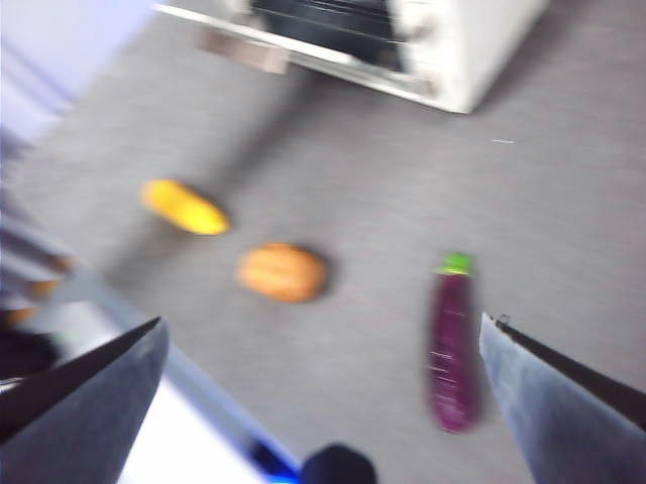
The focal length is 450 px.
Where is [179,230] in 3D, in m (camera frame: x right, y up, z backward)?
(-0.206, 0.014, -0.617)

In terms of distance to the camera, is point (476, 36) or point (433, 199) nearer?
point (476, 36)

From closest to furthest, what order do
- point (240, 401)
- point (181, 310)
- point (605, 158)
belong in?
point (240, 401)
point (605, 158)
point (181, 310)

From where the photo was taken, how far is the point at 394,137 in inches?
22.24

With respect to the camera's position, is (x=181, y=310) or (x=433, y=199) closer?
(x=433, y=199)

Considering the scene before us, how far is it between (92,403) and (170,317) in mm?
516

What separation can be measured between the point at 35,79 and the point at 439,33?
1300 millimetres

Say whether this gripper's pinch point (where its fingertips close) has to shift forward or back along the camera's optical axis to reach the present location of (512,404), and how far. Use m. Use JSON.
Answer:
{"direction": "back", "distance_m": 0.032}

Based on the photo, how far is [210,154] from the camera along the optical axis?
65.8 centimetres

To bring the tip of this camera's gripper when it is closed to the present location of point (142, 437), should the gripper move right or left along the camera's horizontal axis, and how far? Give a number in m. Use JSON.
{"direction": "left", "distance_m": 0.022}

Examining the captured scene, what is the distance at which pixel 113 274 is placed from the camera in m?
0.62

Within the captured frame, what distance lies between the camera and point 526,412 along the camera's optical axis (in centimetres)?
9.6

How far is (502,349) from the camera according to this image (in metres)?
0.10

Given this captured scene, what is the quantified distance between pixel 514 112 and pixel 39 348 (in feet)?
2.08

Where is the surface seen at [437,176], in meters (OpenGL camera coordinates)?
(0.122, 0.074, -0.524)

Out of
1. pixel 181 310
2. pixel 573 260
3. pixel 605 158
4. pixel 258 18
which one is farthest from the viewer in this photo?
pixel 258 18

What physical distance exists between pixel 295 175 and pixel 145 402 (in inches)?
19.90

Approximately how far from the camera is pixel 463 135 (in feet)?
1.75

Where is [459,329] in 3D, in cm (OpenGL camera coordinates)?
(11.9, -8.2, -42.2)

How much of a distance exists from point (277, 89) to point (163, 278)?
315 mm

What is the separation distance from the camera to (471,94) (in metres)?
0.51

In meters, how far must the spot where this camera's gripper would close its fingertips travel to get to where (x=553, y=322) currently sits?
0.36

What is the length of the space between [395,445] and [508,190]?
0.46m

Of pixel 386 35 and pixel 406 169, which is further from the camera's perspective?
pixel 406 169

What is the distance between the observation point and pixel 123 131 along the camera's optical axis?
742 mm

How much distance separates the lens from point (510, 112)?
527 millimetres

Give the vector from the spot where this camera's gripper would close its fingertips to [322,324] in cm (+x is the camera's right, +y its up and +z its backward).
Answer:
(-0.9, -6.6, -36.2)
